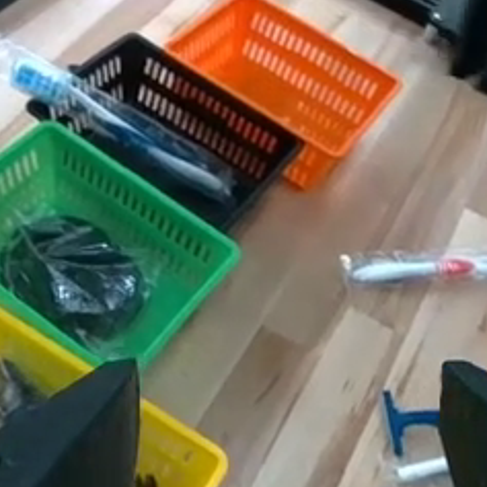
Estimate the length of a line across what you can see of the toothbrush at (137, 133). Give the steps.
Actual span: about 16.3 cm
Edges: (12, 63), (225, 183)
Span in the image = sqrt((225 - 12)^2 + (183 - 63)^2) = 244 px
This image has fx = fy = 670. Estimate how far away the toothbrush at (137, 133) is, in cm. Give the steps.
Distance = focal length * actual span / span in the image = 670 * 16.3 / 244 = 44.8 cm
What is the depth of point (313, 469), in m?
0.40
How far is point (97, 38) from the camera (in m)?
0.57
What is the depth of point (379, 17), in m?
0.69
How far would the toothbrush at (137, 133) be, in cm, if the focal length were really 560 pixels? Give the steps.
Distance = focal length * actual span / span in the image = 560 * 16.3 / 244 = 37.4 cm
